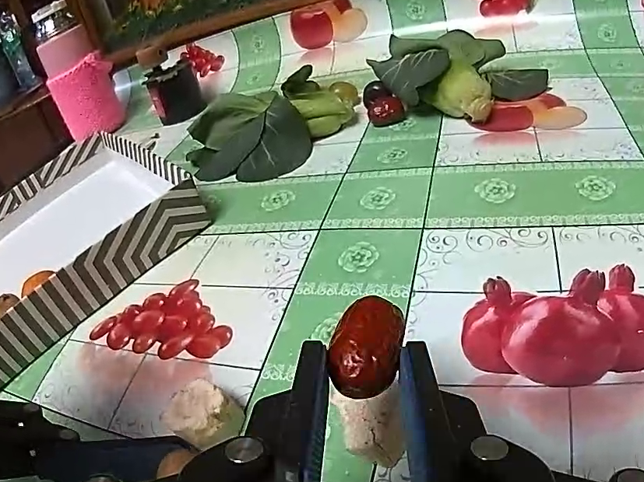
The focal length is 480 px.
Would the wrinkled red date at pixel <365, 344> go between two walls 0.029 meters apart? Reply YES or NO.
YES

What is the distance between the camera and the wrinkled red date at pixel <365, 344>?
It's roughly 0.117 meters from the lens.

